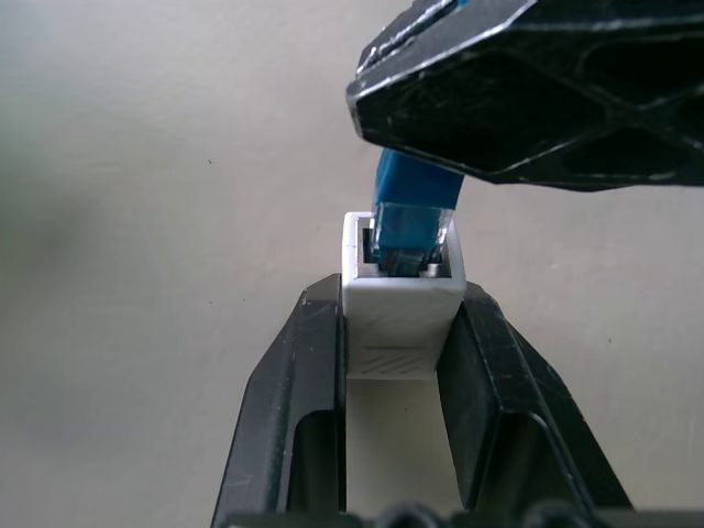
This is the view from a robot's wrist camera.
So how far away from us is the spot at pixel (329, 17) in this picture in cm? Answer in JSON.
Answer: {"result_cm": 15}
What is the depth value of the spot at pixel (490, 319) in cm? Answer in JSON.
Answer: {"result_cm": 7}
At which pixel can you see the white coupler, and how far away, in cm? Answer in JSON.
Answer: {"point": [399, 320], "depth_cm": 8}
